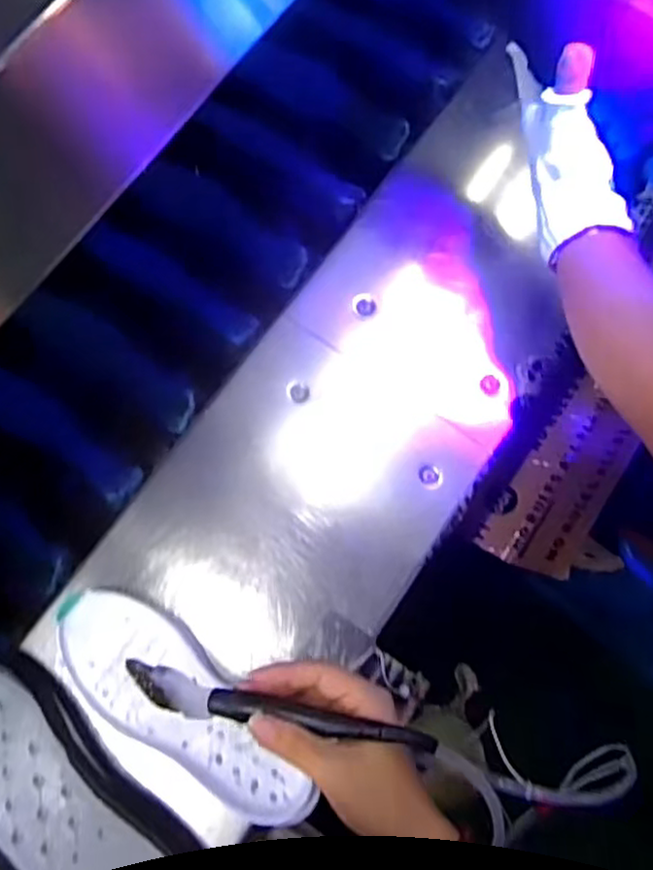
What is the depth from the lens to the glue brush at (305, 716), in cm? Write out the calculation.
Opposite edges: (128, 673), (435, 751)
Actual size across the line of sight ≈ 16.8 cm
Size in pixels = √((435 - 128)² + (751 - 673)²) = 317 px
Focal length ≈ 710 px
Distance = focal length × actual size / size in pixels = 710 × 16.8 / 317 = 37.6 cm
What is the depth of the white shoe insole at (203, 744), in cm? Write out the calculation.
Opposite edges: (78, 592), (268, 827)
Actual size across the line of sight ≈ 21.7 cm
Size in pixels = √((268 - 78)² + (827 - 592)²) = 302 px
Distance = focal length × actual size / size in pixels = 710 × 21.7 / 302 = 51.0 cm
